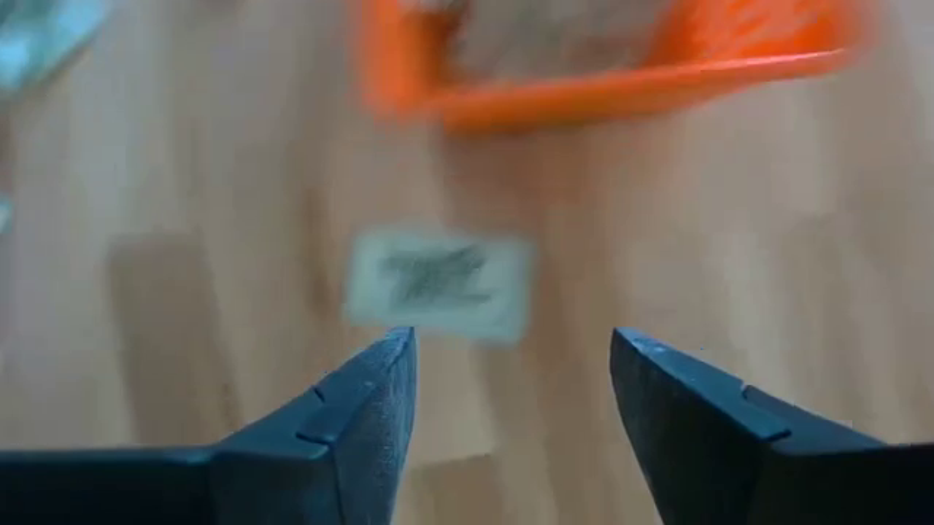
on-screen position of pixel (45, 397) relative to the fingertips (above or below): below
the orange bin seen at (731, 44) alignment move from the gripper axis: right 69 millimeters; up 68 millimeters
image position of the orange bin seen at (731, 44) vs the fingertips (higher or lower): higher
